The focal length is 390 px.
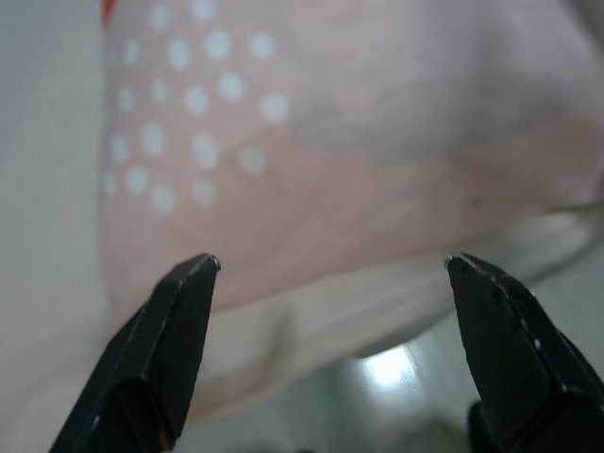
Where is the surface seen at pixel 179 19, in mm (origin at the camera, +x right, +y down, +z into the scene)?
(-62, -103, 190)

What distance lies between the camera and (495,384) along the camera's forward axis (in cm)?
8.0

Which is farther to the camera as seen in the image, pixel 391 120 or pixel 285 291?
pixel 285 291

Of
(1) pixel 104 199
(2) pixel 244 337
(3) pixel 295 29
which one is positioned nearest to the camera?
(3) pixel 295 29

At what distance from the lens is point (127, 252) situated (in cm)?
21.5

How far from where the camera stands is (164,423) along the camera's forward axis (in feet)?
0.241

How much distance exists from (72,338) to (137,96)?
0.183 m

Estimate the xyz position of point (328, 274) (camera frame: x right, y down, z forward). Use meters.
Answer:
(0.018, 0.035, 0.271)

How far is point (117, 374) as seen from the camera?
0.214ft

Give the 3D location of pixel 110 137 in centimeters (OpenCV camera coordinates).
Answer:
(-10.9, -4.9, 21.4)

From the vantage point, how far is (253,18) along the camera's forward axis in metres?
0.185

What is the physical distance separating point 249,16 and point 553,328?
18.2 centimetres

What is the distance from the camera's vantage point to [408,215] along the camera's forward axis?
23.8cm

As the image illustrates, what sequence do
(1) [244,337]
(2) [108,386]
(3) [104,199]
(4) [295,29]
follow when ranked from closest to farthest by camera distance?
(2) [108,386] → (4) [295,29] → (3) [104,199] → (1) [244,337]

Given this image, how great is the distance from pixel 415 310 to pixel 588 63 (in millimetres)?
191

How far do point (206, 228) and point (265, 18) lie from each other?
0.111 m

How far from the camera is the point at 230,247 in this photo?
0.220m

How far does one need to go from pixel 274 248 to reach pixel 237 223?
0.030m

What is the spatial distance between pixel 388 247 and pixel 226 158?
0.128m

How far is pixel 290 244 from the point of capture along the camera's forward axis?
0.756 feet

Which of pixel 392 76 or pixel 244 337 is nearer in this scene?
pixel 392 76

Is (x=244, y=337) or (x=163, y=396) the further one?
(x=244, y=337)

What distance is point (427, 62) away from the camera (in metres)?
0.189
